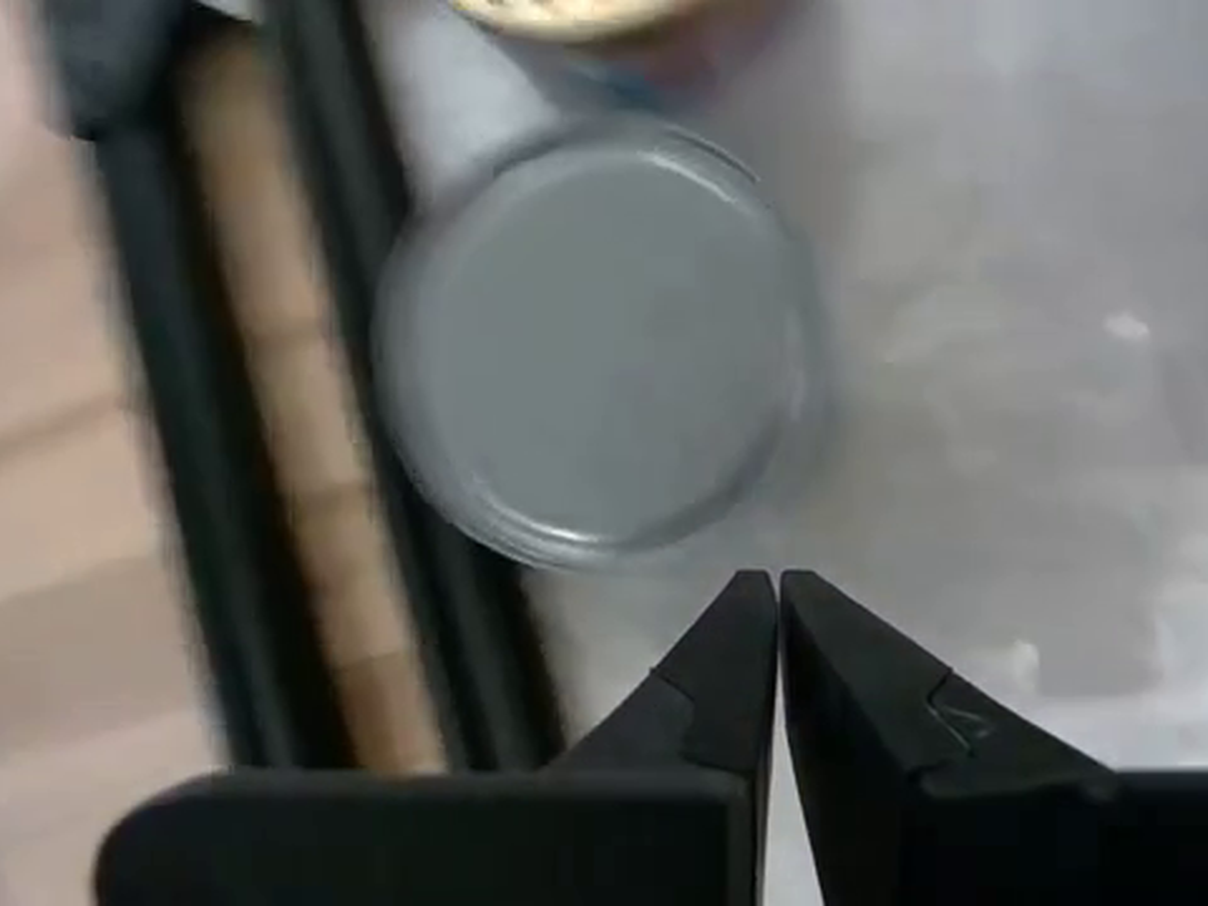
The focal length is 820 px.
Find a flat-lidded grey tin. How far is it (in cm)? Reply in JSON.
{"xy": [597, 318], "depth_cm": 15.4}
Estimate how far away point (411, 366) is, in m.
0.164
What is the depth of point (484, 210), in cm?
15.9
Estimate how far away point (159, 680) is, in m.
0.200
